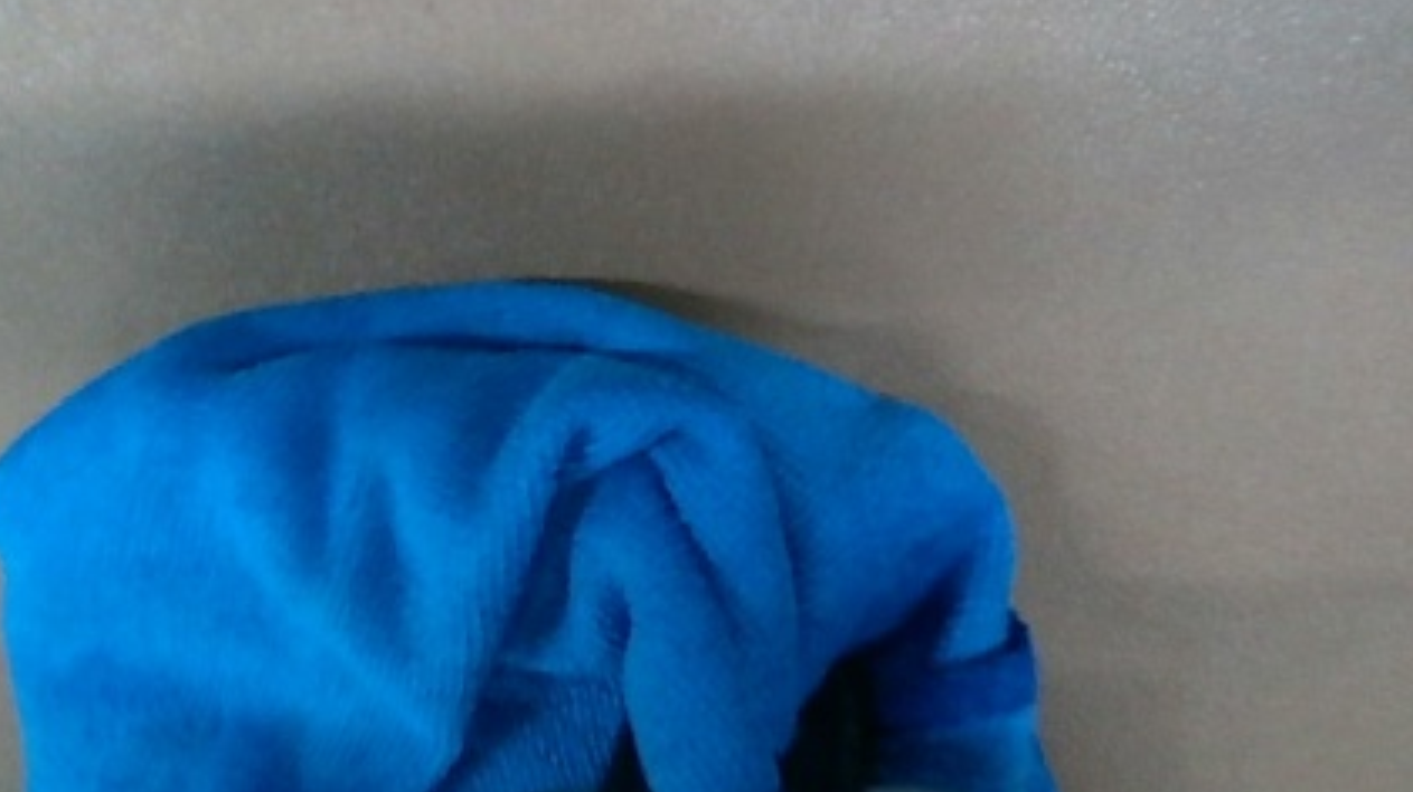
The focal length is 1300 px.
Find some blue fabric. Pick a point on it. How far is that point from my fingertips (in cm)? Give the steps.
Where the fingertips would meet: pixel (748, 733), depth ~ 16.4 cm
Blue fabric: pixel (360, 565), depth ~ 12.7 cm
Ahead = object depth - fingertip depth = 12.7 - 16.4 = -3.7 cm
Right of the fingertips ~ -3.5 cm
Down from the fingertips ~ -3.0 cm
Straight-line distance = sqrt(ahead**2 + right**2 + down**2) = sqrt((-3.7)**2 + (-3.5)**2 + (-3.0)**2) = 5.9 cm
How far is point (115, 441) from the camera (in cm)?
13.2
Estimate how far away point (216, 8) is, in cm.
14.4
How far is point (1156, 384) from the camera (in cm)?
15.0
